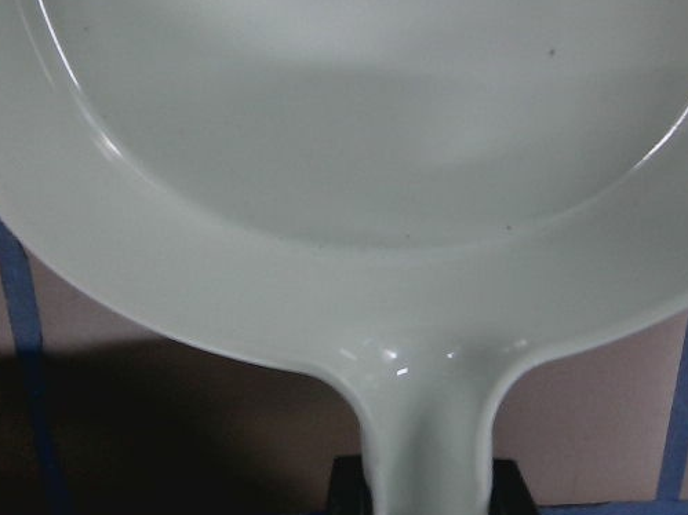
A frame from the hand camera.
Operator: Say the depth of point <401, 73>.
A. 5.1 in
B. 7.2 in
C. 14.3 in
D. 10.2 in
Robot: B.
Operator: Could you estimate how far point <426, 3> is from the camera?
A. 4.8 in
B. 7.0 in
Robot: B.
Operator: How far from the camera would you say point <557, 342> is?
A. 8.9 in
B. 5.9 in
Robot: B.
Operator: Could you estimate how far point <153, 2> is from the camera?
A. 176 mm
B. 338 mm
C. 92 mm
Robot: A.
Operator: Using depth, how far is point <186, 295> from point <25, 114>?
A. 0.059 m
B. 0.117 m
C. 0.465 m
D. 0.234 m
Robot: A.
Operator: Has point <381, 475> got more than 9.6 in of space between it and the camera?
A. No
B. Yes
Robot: A.
